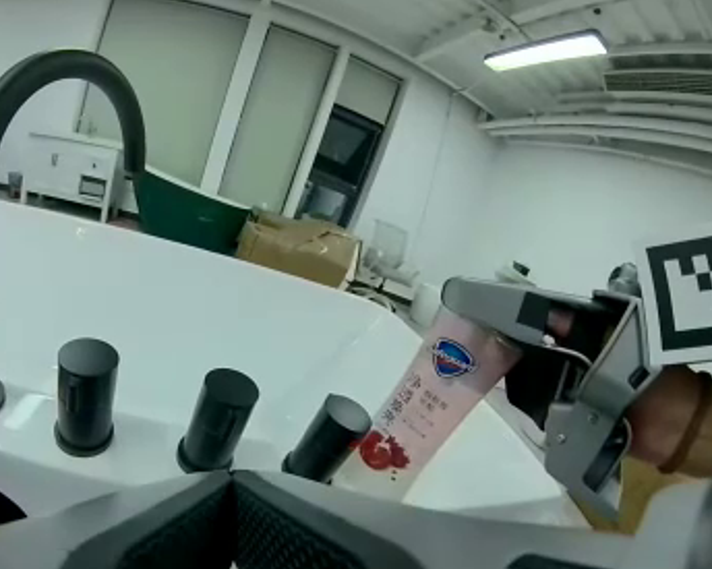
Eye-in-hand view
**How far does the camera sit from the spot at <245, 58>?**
approximately 2.89 meters

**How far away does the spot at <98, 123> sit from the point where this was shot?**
approximately 2.47 meters

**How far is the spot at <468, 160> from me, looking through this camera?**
approximately 4.25 meters

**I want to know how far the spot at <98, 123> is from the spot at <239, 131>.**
approximately 1.61 meters

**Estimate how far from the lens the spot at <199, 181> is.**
approximately 3.15 meters

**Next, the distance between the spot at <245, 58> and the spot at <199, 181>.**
approximately 1.44 meters

